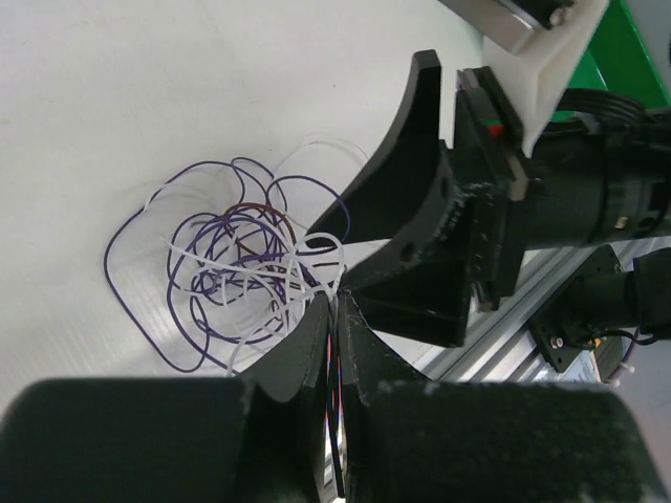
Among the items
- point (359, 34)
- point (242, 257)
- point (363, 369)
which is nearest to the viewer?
point (363, 369)

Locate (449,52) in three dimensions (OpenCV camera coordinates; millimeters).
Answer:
(148, -247, 474)

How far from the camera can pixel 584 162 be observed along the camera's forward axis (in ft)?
0.51

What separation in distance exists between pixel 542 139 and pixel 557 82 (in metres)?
0.03

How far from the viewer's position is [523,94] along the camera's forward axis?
0.14 metres

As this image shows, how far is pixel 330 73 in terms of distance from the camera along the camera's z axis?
0.39 meters

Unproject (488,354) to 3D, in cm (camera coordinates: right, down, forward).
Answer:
(16.8, 9.4, 41.5)

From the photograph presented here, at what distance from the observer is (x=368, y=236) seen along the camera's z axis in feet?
0.78

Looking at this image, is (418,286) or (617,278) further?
(617,278)

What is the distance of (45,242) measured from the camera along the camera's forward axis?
0.27 metres

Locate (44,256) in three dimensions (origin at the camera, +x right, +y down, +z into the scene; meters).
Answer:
(-0.180, -0.005, 0.268)

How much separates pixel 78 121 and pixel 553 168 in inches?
11.83

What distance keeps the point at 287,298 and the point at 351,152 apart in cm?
15.5

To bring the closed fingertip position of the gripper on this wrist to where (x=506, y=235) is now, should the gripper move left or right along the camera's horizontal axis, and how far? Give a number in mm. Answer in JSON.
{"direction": "right", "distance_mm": 68}

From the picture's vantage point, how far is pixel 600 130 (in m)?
0.16

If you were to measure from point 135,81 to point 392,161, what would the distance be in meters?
0.22

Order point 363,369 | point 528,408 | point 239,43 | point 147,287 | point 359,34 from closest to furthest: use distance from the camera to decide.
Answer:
point 528,408 < point 363,369 < point 147,287 < point 239,43 < point 359,34

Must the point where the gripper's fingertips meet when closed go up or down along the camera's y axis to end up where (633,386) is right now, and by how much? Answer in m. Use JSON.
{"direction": "down", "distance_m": 0.141}

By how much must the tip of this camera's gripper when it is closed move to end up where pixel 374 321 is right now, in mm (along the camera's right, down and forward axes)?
(26, 11, 50)

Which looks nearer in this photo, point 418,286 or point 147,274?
point 418,286

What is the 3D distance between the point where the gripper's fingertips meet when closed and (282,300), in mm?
179

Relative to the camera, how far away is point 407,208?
0.22 m

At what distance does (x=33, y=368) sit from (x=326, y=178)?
25.5 centimetres

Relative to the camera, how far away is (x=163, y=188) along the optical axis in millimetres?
306

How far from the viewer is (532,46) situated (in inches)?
5.13

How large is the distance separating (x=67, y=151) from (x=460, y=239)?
269mm

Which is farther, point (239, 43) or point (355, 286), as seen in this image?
point (239, 43)
